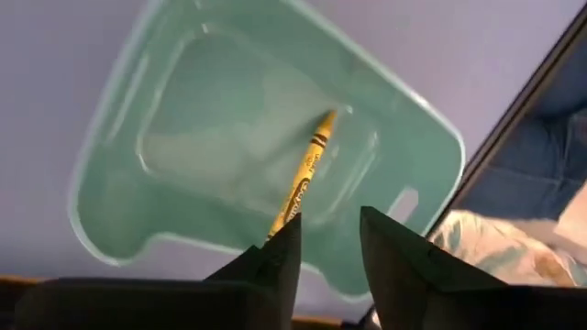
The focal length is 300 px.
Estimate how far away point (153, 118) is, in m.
0.14
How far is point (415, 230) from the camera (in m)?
0.17
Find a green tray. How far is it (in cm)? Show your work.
Location: (235, 68)
Opposite edges: (96, 117), (461, 167)
Apparent size = √((461 - 96)² + (167 - 117)²) = 368 px
Actual size ≈ 17.4 cm
Distance = focal length × actual size / apparent size = 300 × 17.4 / 368 = 14.2 cm
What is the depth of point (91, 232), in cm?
10.0
